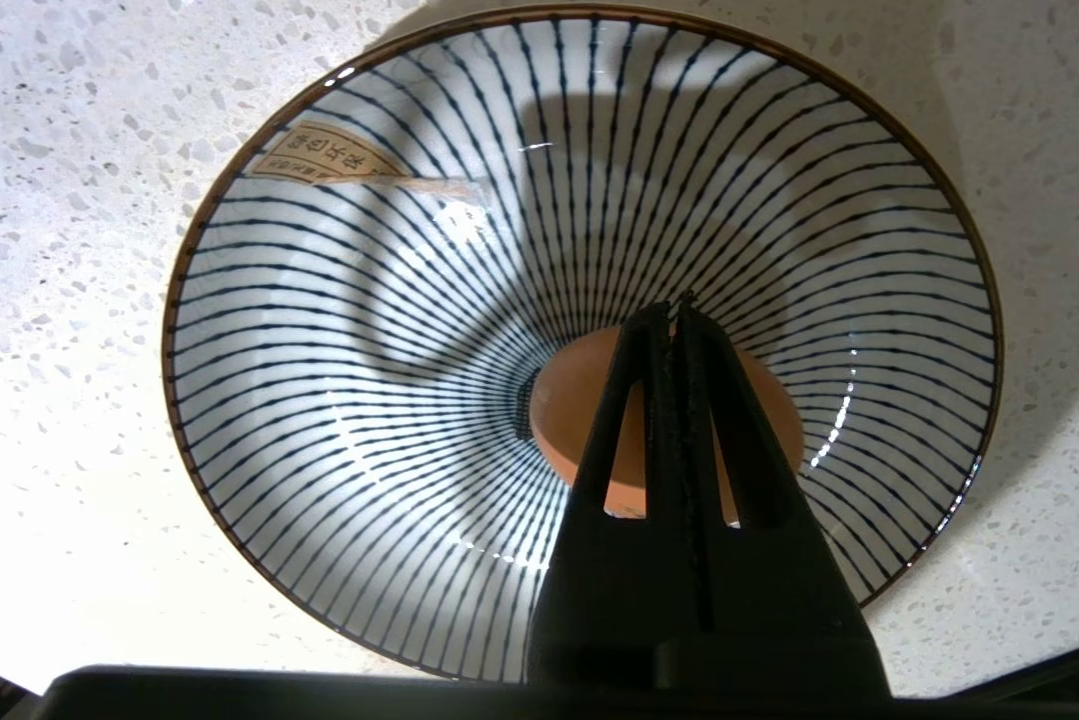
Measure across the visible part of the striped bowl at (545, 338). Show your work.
Actual size ≈ 17.6 cm
Opposite edges: (171, 421), (977, 243)
Apparent size = √((977 - 171)² + (421 - 243)²) = 825 px
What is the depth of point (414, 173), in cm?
13.9
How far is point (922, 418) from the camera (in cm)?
15.9
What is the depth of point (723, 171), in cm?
14.1
